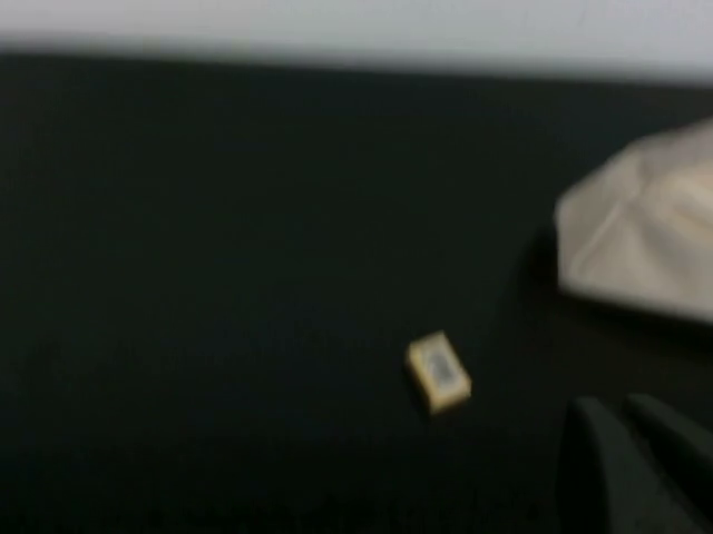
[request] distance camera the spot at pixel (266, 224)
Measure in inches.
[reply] 16.1
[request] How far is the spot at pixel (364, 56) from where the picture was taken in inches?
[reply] 19.6
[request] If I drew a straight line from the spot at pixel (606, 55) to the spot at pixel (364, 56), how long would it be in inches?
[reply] 7.8
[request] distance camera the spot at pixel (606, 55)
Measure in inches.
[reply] 21.3
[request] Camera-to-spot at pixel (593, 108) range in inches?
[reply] 20.5
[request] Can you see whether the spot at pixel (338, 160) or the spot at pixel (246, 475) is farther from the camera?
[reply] spot at pixel (338, 160)
